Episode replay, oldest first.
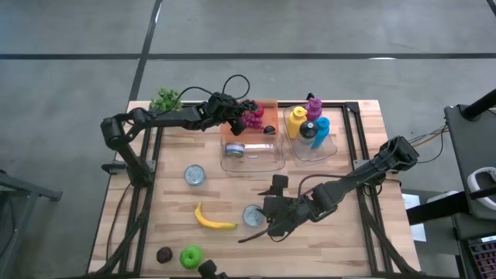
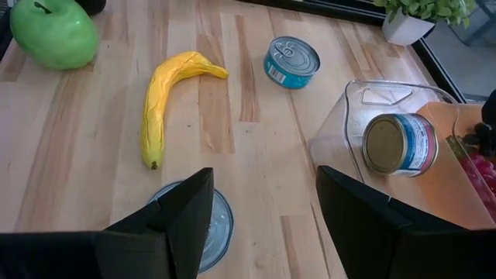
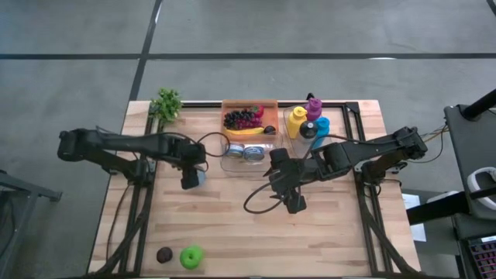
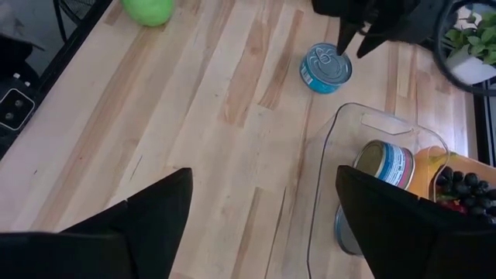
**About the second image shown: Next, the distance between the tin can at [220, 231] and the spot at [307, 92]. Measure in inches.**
Approximately 10.4 inches.

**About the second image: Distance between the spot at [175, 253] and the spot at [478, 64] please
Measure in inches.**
Approximately 135.6 inches.

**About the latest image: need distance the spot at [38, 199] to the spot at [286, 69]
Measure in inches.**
Approximately 16.0 inches.

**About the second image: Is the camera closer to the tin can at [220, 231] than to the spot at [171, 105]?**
Yes.

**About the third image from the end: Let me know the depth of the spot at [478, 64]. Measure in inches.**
Approximately 97.9 inches.

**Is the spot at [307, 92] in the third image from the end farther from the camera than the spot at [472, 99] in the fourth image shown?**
No.

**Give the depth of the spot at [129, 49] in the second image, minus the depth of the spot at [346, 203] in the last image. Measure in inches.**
10.1 inches.

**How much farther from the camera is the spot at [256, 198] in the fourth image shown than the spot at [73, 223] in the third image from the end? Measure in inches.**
5.1 inches.

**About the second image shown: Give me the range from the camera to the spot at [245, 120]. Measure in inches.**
Approximately 13.6 inches.

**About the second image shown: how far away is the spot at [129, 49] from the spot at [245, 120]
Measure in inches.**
Approximately 7.7 inches.

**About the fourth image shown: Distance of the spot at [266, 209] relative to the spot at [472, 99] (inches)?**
Approximately 20.2 inches.

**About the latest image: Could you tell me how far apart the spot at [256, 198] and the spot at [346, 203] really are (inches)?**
Approximately 10.7 inches.

